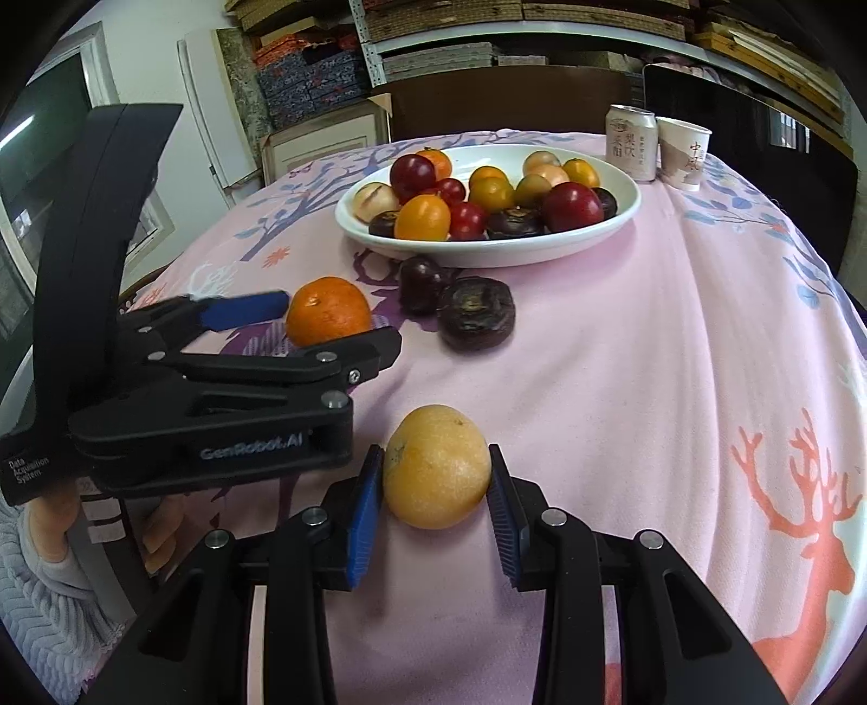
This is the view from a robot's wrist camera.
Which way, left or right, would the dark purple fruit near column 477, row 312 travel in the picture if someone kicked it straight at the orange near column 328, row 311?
left
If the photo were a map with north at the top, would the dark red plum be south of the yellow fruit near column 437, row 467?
no
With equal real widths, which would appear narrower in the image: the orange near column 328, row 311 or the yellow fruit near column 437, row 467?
the orange
